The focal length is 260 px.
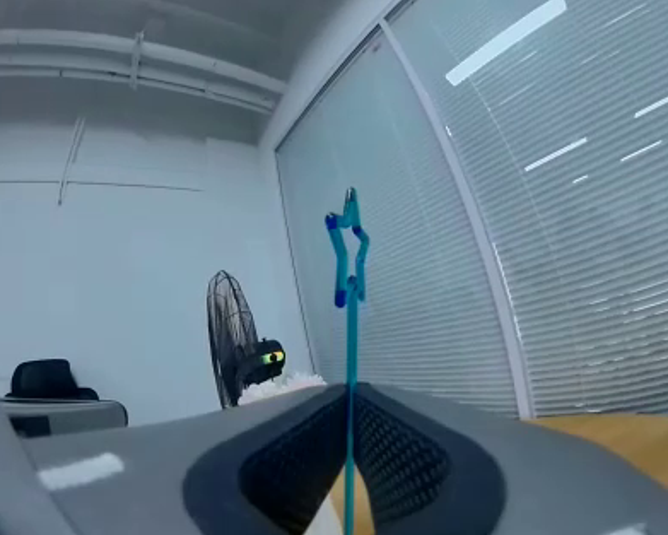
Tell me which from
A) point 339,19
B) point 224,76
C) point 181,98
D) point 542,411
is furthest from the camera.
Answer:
point 181,98

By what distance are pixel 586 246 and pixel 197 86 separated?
216.3 cm

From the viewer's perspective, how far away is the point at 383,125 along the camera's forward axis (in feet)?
3.282

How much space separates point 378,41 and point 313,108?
55.5 cm

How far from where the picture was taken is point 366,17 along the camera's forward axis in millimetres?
988

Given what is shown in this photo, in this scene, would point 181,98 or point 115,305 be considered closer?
point 115,305

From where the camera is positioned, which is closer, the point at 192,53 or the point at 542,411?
the point at 542,411

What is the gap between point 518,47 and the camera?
1.747ft

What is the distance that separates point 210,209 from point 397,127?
1315 millimetres

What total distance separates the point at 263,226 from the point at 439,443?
1.877 m

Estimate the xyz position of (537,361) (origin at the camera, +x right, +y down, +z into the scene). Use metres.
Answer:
(0.581, 0.281, 0.599)

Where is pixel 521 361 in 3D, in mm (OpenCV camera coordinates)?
(546, 284, 627)

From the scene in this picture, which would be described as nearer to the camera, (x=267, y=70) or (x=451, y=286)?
(x=451, y=286)

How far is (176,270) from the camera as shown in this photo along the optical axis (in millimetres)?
1424

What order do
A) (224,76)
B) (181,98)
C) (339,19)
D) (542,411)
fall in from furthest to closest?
(181,98) → (224,76) → (339,19) → (542,411)

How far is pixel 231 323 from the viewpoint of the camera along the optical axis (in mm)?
1158

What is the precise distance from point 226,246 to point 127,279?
2.074 feet

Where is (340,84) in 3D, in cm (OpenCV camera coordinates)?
(2.5, -98.1, 120.0)

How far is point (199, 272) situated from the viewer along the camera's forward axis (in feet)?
4.914

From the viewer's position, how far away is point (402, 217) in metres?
0.961

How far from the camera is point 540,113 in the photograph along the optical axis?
1.757ft

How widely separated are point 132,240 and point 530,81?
1.984 meters

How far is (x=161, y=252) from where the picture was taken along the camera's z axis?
1.403m
